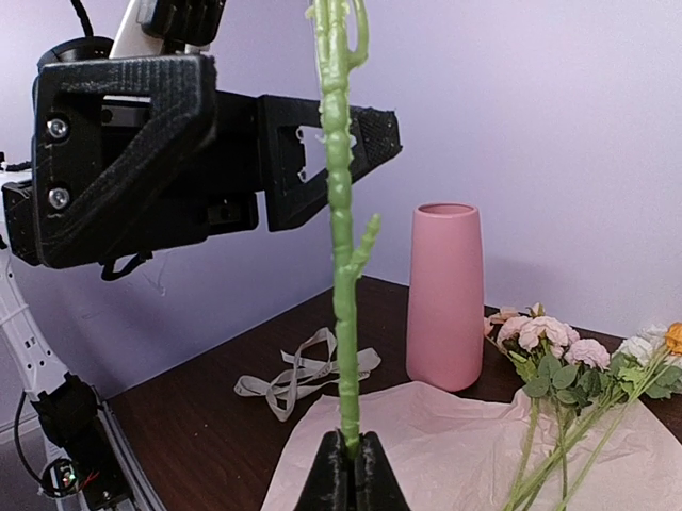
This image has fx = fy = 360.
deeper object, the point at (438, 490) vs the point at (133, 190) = The point at (438, 490)
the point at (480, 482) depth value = 32.7 centimetres
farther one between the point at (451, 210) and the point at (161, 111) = The point at (451, 210)
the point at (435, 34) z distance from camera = 64.7 centimetres
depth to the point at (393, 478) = 6.6 centimetres
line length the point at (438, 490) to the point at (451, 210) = 36.1 centimetres
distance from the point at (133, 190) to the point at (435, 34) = 76.5 centimetres
